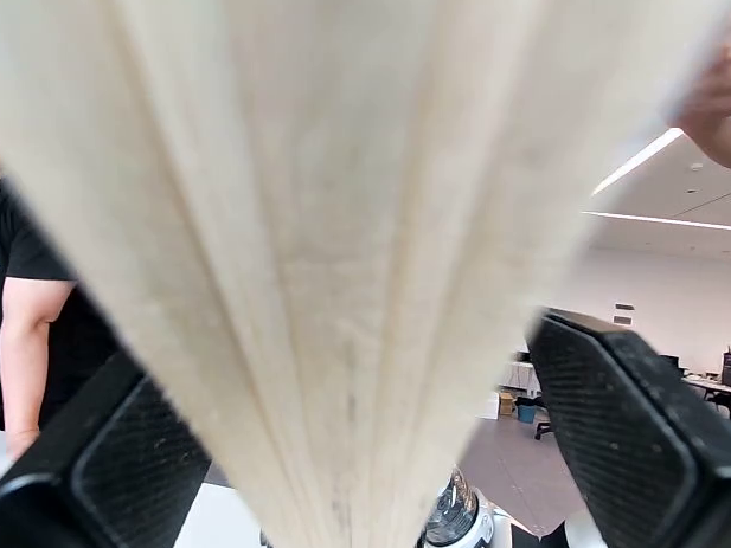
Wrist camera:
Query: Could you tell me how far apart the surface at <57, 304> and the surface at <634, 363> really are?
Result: Roughly 39.7 in in a straight line.
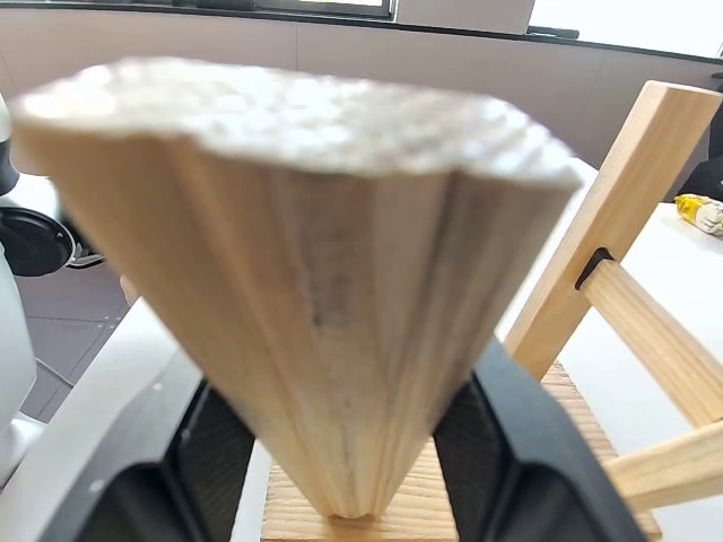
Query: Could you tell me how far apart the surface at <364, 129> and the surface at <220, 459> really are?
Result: Roughly 2.6 in in a straight line.
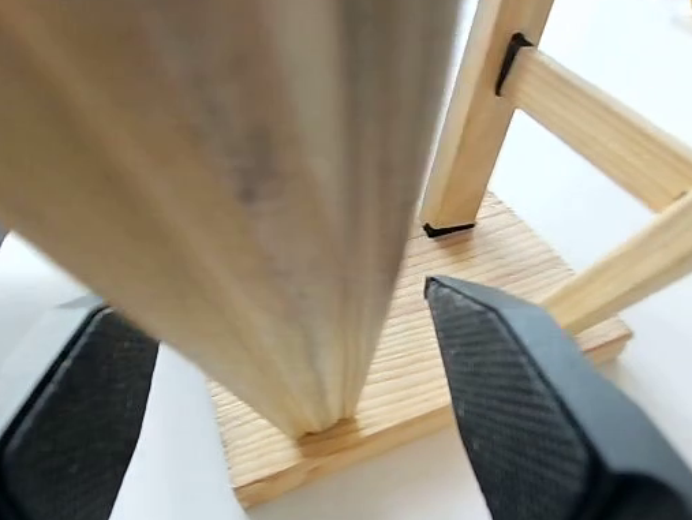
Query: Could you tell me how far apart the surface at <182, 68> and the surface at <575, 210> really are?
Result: Roughly 14.4 in in a straight line.
